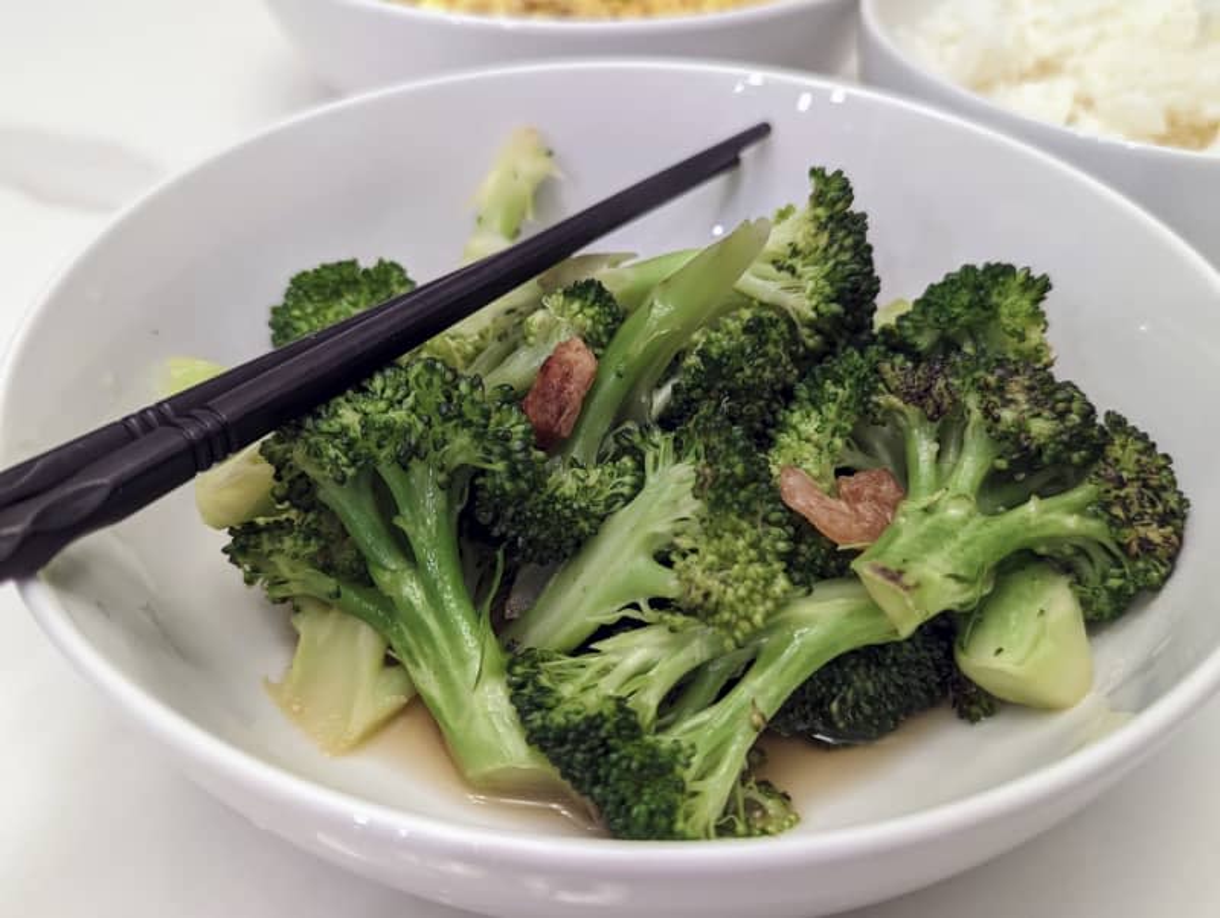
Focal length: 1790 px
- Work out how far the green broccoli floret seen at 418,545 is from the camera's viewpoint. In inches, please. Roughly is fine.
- Approx. 12 in
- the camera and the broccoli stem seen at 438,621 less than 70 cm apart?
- Yes
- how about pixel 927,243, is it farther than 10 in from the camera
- Yes
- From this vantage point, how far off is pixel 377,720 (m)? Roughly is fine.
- Approx. 0.31 m
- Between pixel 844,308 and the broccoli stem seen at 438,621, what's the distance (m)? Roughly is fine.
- Approx. 0.10 m
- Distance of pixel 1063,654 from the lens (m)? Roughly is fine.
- Approx. 0.30 m
